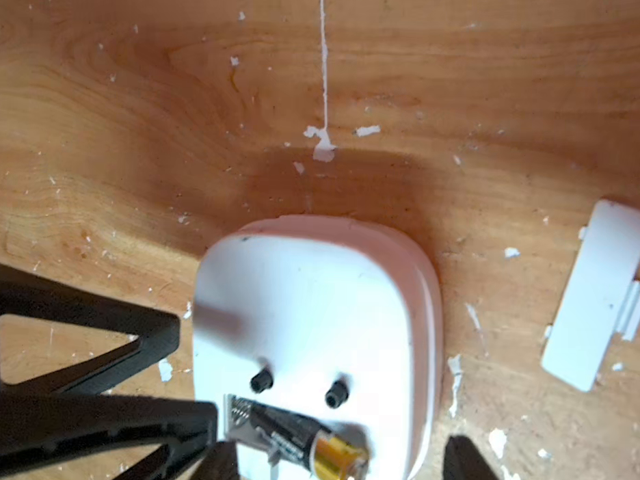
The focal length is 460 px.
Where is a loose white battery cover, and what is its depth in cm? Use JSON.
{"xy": [597, 295], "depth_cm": 15.1}
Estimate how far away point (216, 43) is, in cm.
21.6
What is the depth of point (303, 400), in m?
0.16
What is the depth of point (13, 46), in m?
0.28
